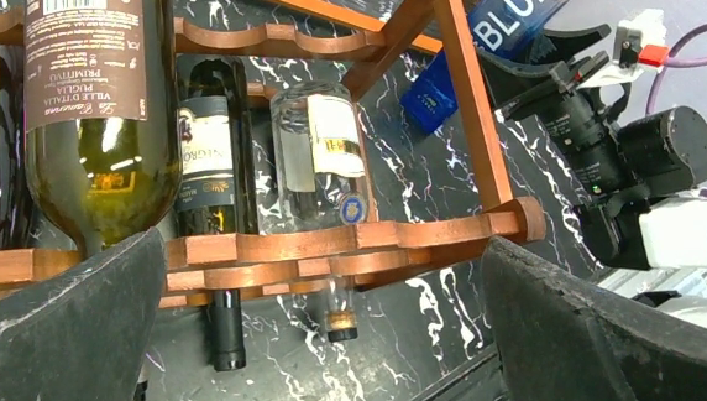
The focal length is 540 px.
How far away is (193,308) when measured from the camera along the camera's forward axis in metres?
0.511

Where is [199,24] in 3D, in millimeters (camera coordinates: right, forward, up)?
(-177, 596, 202)

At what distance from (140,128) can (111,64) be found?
32 millimetres

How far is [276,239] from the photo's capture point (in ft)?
1.018

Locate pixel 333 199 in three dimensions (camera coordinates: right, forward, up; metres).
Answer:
(-0.020, 0.512, 0.001)

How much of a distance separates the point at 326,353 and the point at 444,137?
1.014 feet

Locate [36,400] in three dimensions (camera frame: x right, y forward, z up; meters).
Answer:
(-0.051, 0.084, -0.032)

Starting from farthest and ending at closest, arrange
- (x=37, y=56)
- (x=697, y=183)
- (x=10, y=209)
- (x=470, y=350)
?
(x=470, y=350) → (x=697, y=183) → (x=10, y=209) → (x=37, y=56)

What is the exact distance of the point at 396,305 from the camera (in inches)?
23.56

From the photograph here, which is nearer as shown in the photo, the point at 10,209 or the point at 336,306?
the point at 10,209

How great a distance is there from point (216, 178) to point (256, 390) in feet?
0.679

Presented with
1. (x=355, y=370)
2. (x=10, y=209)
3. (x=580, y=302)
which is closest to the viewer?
(x=580, y=302)

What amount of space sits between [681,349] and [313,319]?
50.3cm

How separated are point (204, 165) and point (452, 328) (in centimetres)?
33.6

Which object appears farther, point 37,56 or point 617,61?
point 617,61

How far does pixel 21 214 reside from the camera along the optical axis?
0.426 metres

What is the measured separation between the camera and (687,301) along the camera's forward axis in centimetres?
53.8

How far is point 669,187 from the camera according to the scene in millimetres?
485

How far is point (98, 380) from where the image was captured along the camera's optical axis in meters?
0.106

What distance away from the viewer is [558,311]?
10.1 cm

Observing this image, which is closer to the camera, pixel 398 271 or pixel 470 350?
pixel 398 271

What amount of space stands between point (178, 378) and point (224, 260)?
269 millimetres

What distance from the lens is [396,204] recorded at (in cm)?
63.4
